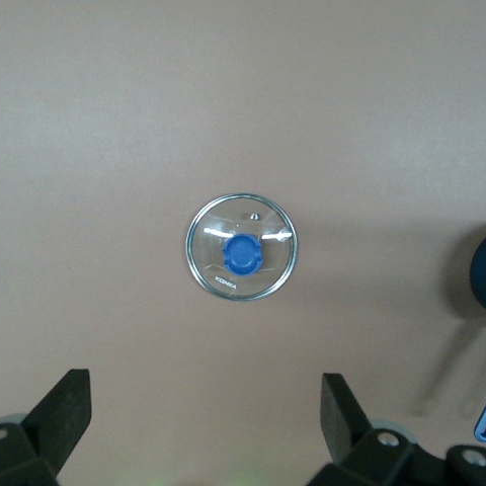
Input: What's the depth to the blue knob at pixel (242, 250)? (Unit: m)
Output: Approx. 0.557 meters
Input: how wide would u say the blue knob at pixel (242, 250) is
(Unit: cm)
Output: Approx. 5.3 centimeters
